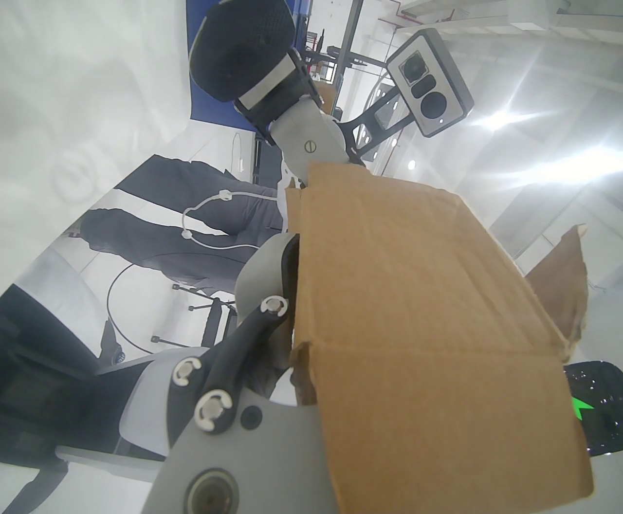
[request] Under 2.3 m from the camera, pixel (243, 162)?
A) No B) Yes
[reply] A
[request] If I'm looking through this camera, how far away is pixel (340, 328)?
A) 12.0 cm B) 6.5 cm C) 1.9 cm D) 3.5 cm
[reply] B
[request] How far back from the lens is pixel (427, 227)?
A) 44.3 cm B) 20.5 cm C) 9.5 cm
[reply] C
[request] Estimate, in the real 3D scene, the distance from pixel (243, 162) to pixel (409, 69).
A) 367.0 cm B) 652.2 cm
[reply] A
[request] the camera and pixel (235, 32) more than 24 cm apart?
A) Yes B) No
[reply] B
